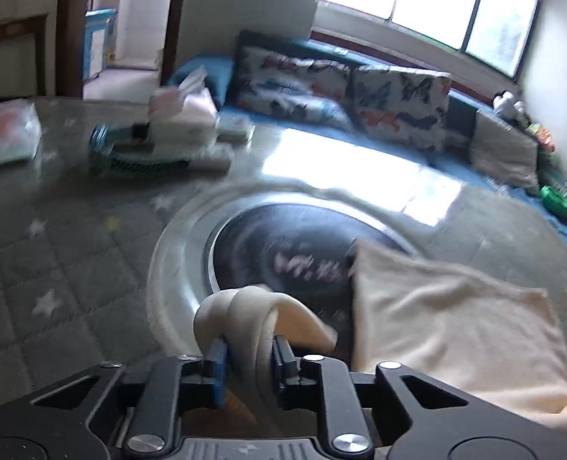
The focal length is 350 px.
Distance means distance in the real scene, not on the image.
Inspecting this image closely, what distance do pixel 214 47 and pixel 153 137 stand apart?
1760 millimetres

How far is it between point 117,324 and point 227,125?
372 mm

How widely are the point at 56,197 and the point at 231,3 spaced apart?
1.917 meters

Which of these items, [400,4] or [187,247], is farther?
[400,4]

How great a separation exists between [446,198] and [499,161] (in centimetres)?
188.6

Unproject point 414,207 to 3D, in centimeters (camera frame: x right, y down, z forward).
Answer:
(19.0, -3.5, 48.7)

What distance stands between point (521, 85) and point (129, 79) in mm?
3688

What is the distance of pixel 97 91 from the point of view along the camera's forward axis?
252.3cm

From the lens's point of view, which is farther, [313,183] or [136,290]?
[313,183]

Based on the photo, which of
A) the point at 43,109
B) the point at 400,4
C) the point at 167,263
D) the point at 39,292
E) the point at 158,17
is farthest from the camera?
the point at 158,17

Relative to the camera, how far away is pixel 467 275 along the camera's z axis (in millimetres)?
373

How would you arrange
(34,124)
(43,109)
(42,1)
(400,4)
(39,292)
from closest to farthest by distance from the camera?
1. (39,292)
2. (34,124)
3. (43,109)
4. (42,1)
5. (400,4)

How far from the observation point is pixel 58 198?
0.315 metres

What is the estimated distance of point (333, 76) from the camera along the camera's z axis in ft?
5.959

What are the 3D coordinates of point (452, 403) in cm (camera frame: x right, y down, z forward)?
(4.4, 4.3, 7.5)

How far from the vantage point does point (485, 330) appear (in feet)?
1.001

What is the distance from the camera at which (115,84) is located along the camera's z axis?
2748 mm

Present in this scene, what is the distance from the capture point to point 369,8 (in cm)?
236.5

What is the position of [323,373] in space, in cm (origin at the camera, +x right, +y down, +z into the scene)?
(1.1, 3.8, 8.8)

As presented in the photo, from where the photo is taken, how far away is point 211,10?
1.746 metres

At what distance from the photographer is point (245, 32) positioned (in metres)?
1.780

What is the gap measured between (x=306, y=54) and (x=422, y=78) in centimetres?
68.6

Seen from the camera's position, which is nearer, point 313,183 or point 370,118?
point 313,183
